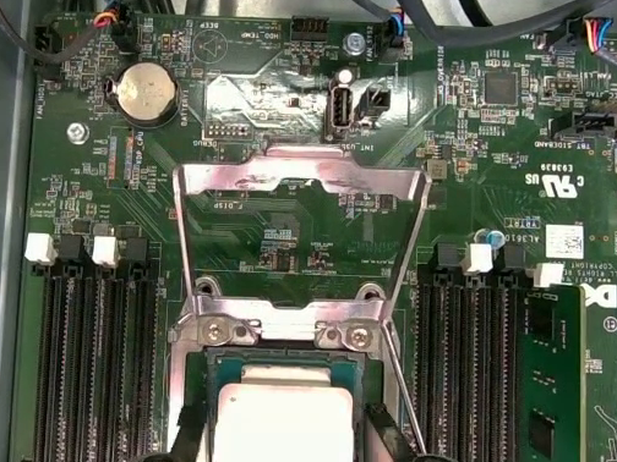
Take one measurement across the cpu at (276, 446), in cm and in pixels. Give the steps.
Physical span ≈ 4.2 cm
Endpoints: (214, 446), (353, 446)
Apparent span = 353 − 214 = 139 px
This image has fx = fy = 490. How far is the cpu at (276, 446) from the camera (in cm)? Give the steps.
Depth = focal length × physical span / apparent span = 490 × 4.2 / 139 = 14.8 cm
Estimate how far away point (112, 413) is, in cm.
15.9
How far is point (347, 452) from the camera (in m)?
0.15
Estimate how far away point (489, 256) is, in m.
0.15
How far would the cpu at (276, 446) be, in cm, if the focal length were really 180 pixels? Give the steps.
Depth = focal length × physical span / apparent span = 180 × 4.2 / 139 = 5.4 cm
